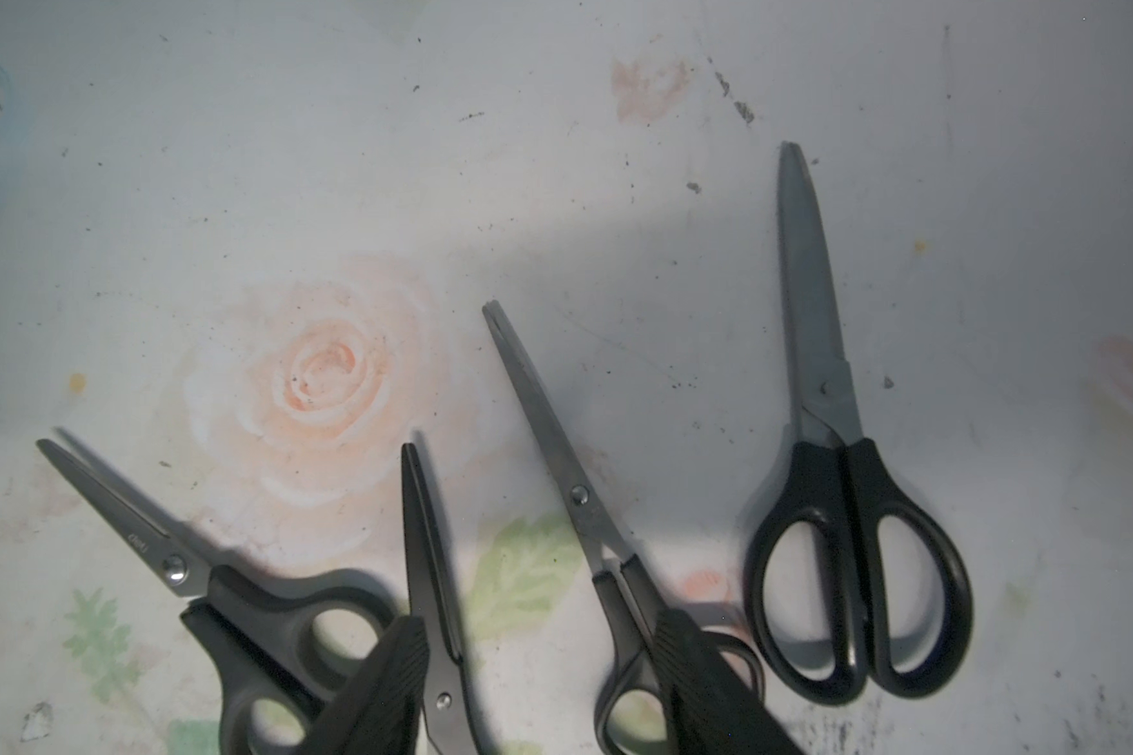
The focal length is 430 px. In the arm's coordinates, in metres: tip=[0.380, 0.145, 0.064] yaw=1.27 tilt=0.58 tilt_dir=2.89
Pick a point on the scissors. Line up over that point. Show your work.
Scissors: at (839, 492)
Spot straight below the gripper: (533, 558)
Offset right in the picture ≈ 0.099 m
Offset up in the picture ≈ 0.022 m
Picture right, in the arm's axes = (cos(yaw), sin(yaw)) = (cos(1.27), sin(1.27)) = (0.296, 0.955)
Picture up, in the arm's axes = (-sin(yaw), cos(yaw)) = (-0.955, 0.296)
Move = offset right * picture right + offset up * picture up = 0.099 * (0.296, 0.955) + 0.022 * (-0.955, 0.296) = (0.008, 0.101) m
Goal = tip + move = (0.380, 0.145) + (0.008, 0.101) = (0.388, 0.246) m
Distance to move = sqrt(0.008^2 + 0.101^2) = 0.101 m
Lined up to begin with (within 0.02 m)? 0.101 >= 0.02, so no
